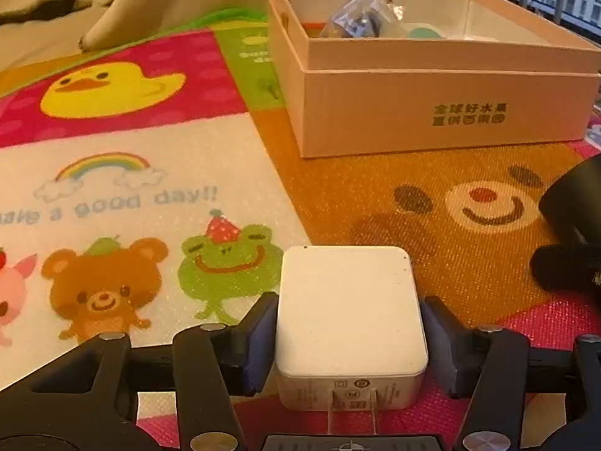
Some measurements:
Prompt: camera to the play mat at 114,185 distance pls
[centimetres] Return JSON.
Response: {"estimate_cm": 22.3}

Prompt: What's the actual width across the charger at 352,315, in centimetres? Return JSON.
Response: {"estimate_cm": 3.9}

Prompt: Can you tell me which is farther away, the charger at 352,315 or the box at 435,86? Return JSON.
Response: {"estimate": "box"}

